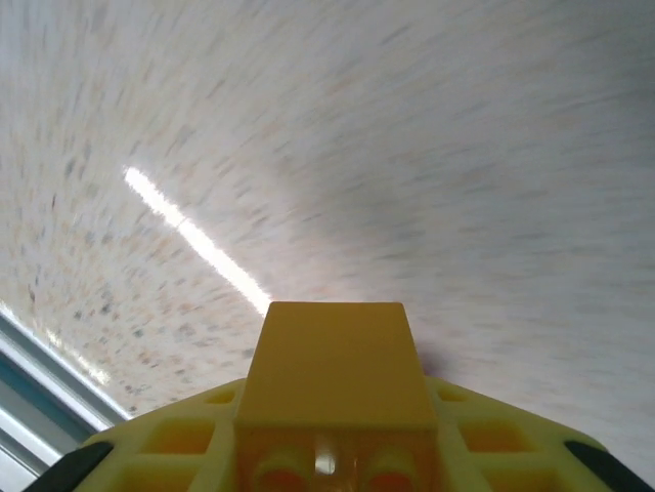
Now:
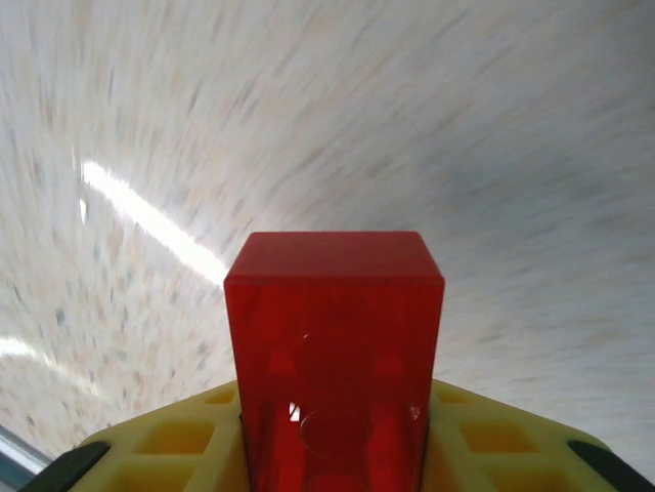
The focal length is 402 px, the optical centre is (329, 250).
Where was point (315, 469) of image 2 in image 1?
moved
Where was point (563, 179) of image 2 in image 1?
out of view
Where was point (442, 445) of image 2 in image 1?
on the gripper
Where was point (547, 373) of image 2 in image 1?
out of view
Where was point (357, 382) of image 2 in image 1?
moved
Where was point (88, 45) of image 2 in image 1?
[340, 110]
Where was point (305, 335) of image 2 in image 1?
moved
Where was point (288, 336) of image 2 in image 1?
moved
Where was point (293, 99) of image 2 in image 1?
[524, 181]
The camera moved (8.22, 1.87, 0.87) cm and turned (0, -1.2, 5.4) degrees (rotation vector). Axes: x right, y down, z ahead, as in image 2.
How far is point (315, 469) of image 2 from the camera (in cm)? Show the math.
Same point in image 1: it moved, so can't triangulate
Estimated depth ~ 7.1 cm
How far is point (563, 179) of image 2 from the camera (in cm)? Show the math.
Same point in image 1: out of view, so can't triangulate
Estimated depth ~ 13.4 cm
